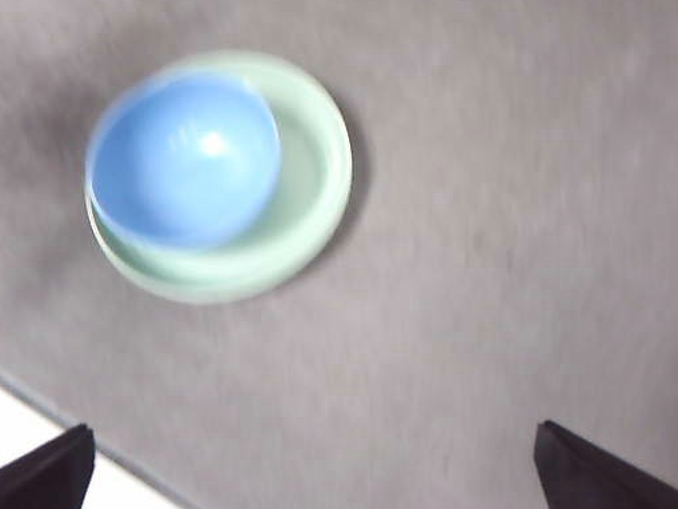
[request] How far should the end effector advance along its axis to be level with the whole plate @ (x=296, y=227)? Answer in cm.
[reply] 32.5cm
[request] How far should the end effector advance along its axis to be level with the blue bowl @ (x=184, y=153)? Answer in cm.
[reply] 36.4cm
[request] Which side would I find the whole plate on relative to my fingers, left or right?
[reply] Left
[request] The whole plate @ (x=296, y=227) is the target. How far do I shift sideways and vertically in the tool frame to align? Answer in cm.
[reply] 1.3cm to the left / 3.9cm down
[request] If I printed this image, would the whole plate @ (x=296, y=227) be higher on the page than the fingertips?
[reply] Yes
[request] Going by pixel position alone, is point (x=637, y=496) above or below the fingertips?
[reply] Below
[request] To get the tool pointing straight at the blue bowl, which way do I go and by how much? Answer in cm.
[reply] 9.9cm to the left / 0.9cm up
